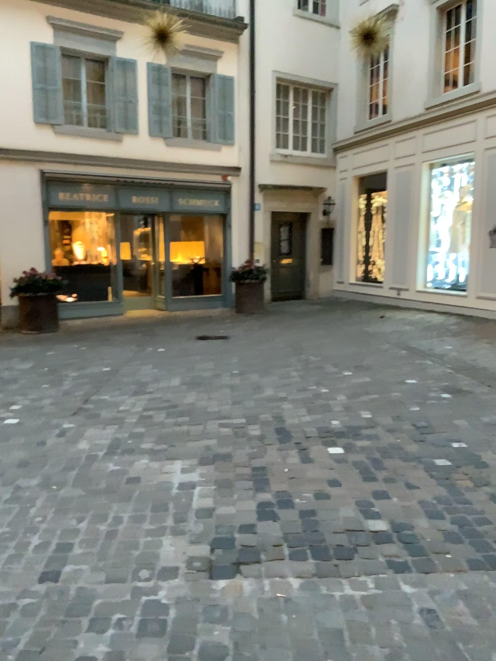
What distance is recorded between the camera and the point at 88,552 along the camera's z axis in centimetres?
242

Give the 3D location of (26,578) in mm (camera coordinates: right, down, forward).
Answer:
(-902, 1041, 2252)

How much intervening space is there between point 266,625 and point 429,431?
7.36 ft

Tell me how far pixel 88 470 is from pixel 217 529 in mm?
1038

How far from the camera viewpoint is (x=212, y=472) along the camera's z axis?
3.24 meters

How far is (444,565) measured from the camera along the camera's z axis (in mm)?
2332

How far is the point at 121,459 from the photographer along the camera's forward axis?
3.42 metres

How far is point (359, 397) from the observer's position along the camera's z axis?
15.2ft

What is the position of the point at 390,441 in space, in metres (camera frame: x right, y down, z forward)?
(0.95, 0.79, 3.68)

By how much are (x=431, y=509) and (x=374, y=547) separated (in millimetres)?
503

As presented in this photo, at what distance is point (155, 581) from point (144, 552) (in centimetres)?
22

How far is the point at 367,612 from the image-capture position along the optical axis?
203 cm

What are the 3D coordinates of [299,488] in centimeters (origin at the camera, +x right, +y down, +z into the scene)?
(29, 91, 305)

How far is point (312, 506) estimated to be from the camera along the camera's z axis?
2840 mm

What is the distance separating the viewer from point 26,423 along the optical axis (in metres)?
4.12

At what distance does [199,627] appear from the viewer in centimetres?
195
